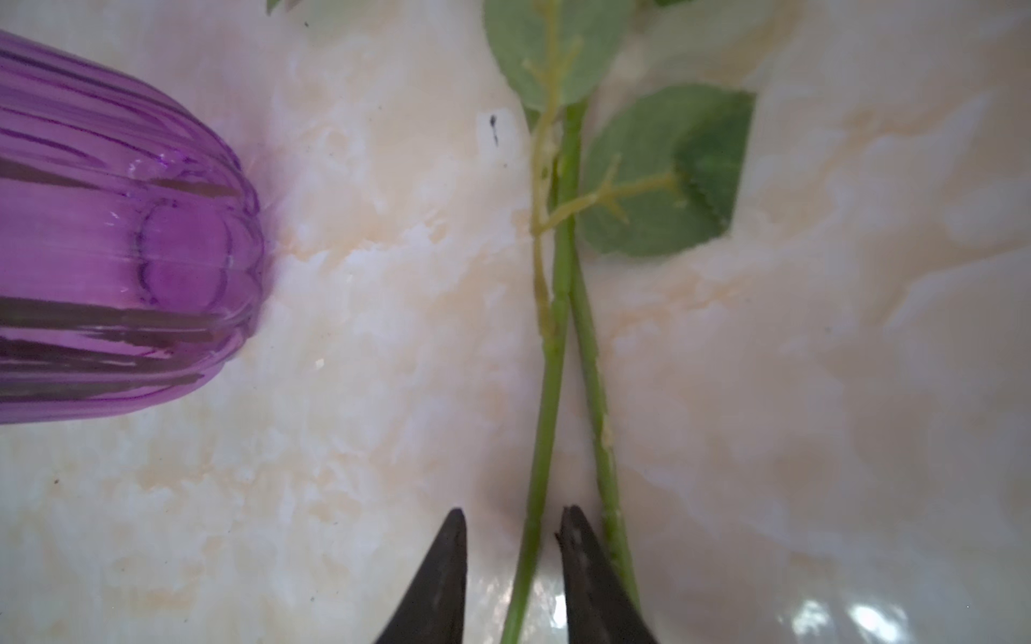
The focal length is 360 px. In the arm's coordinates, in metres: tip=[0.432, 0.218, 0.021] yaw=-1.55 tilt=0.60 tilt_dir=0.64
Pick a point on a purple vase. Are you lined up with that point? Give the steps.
Purple vase: at (134, 242)
Spot straight below the gripper: (519, 513)
Offset right in the image: about -0.100 m
Offset up in the image: about 0.073 m
Image right, in the arm's axes = (cos(yaw), sin(yaw)) = (cos(-1.55), sin(-1.55)) = (0.021, -1.000)
Image up, in the arm's axes = (-sin(yaw), cos(yaw)) = (1.000, 0.021)
Move = offset right * image right + offset up * image up = -0.100 * (0.021, -1.000) + 0.073 * (1.000, 0.021) = (0.071, 0.102) m
Goal = tip + move = (0.432, 0.218) + (0.071, 0.102) = (0.503, 0.320) m
Distance to move = sqrt(0.071^2 + 0.102^2) = 0.124 m
Lined up (within 0.02 m)? 0.124 >= 0.02, so no
